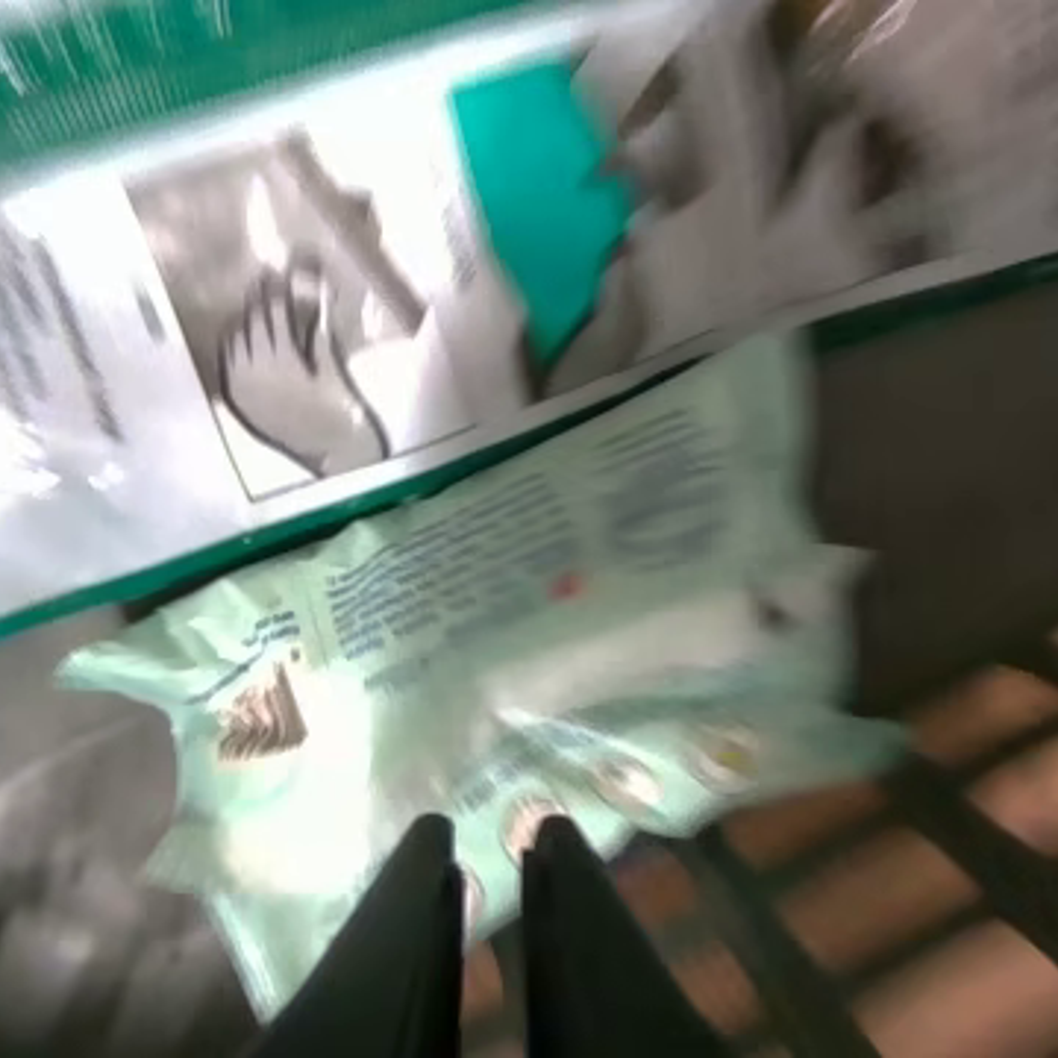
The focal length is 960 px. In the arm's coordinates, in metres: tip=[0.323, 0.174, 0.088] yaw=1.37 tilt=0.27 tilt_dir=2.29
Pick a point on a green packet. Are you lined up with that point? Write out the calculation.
Green packet: pixel (551, 645)
Where the gripper would land: (412, 643)
Offset right in the picture ≈ 0.024 m
Offset up in the picture ≈ -0.001 m
Picture right, in the arm's axes = (cos(yaw), sin(yaw)) = (cos(1.37), sin(1.37)) = (0.199, 0.980)
Picture up, in the arm's axes = (-sin(yaw), cos(yaw)) = (-0.980, 0.199)
Move = offset right × picture right + offset up × picture up = 0.024 × (0.199, 0.980) + (-0.001) × (-0.980, 0.199) = (0.006, 0.023) m
Target = tip + move = (0.323, 0.174) + (0.006, 0.023) = (0.329, 0.197) m
Length of the move = √(0.006² + 0.023²) = 0.024 m
Lined up (within 0.02 m)? 0.024 ≥ 0.02, so no
